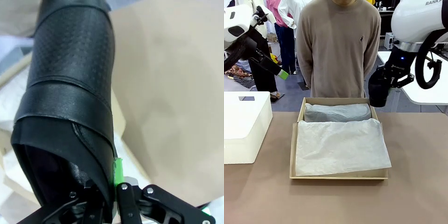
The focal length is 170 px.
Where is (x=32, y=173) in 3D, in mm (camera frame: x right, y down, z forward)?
(-55, 43, 104)

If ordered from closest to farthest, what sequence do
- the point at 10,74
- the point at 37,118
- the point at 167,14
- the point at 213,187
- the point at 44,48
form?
the point at 37,118 → the point at 44,48 → the point at 10,74 → the point at 167,14 → the point at 213,187

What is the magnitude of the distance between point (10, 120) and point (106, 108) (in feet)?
0.996

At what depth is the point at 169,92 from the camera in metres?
0.371

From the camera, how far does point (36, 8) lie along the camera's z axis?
35.0 centimetres

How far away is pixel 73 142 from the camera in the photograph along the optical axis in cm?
8.4

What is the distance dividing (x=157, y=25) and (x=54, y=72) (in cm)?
33.1

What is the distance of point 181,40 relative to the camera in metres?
0.341

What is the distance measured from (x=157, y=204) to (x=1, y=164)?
420 millimetres

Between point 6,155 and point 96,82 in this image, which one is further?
point 6,155

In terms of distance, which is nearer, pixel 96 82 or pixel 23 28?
pixel 96 82

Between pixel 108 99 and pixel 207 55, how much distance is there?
340 mm

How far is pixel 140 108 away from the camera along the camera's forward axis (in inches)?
15.36

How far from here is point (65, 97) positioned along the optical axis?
0.293 ft

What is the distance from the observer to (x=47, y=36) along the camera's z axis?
10.6 centimetres

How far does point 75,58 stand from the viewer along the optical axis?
0.099 m

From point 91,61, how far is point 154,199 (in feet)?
0.304

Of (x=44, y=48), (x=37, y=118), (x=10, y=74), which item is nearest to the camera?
(x=37, y=118)

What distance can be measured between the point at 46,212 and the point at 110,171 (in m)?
0.046

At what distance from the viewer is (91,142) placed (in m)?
0.090

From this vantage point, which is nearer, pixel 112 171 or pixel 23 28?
pixel 112 171

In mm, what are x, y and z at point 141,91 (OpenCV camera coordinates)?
(68, -46, 382)

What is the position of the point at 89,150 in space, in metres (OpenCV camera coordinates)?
(-0.012, 0.020, 0.087)
